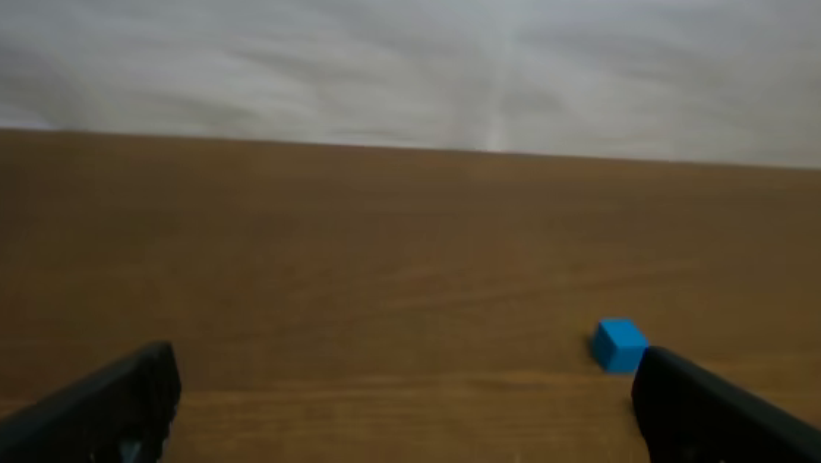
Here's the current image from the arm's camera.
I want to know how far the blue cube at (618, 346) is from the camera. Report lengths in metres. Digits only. 0.334
